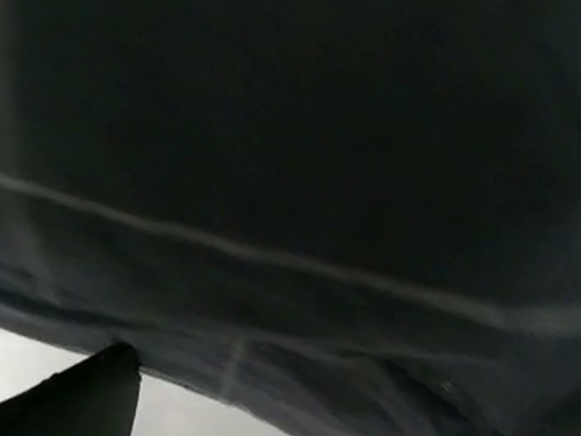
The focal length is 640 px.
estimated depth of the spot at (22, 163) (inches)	4.9
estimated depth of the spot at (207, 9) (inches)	4.2
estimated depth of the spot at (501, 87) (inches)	4.2
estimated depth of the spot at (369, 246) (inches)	4.7
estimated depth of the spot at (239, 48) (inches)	4.3
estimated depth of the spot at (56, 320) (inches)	6.1
